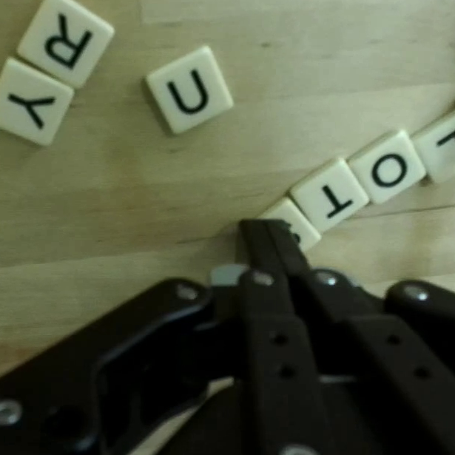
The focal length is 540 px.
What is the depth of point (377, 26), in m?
0.149
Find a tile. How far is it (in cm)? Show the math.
Position in the image: (185, 83)
Edges: (158, 106), (222, 75)
Size in pixels = sqrt((222 - 158)^2 + (106 - 75)^2) = 71 px
True size: about 1.9 cm
Depth = focal length * true size / size in pixels = 540 * 1.9 / 71 = 14.5 cm
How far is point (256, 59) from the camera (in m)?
0.149
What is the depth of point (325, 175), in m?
0.166
